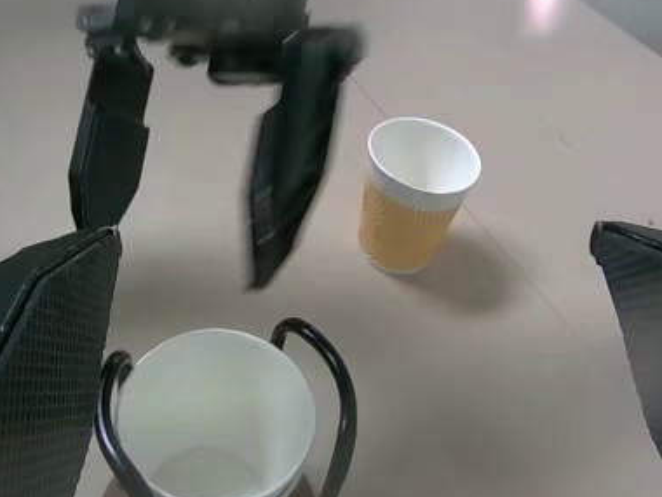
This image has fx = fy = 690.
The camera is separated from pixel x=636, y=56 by 81.0 centimeters.
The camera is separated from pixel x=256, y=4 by 19.8 centimeters.
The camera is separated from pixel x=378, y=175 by 41.9 centimeters.
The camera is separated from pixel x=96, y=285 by 9.2 centimeters.
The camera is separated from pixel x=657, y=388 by 9.0 centimeters.
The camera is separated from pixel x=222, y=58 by 21.5 centimeters.
